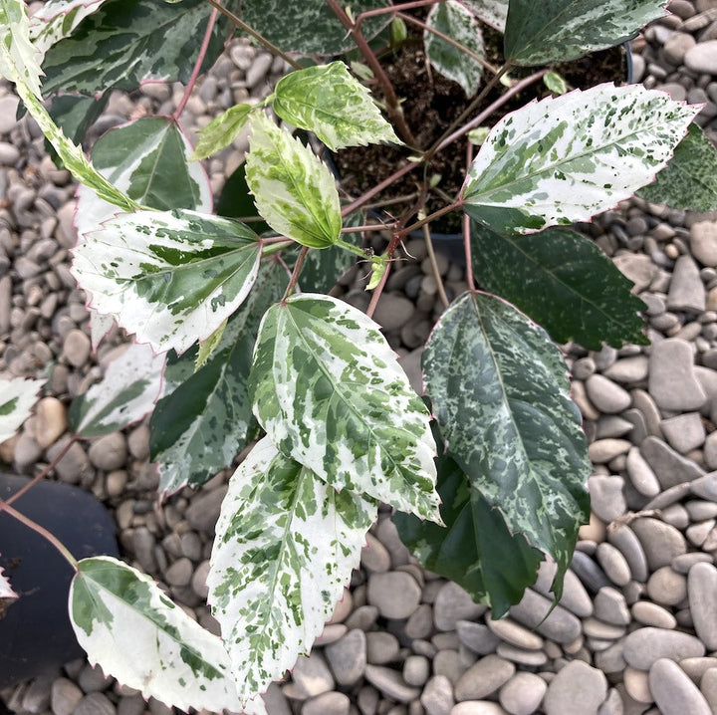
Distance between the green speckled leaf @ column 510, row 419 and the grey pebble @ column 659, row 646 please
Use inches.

5.1 inches

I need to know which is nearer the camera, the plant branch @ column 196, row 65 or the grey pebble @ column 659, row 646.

the plant branch

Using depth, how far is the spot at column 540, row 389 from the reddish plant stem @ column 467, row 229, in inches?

2.8 inches

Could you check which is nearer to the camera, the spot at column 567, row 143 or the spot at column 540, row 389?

the spot at column 567, row 143

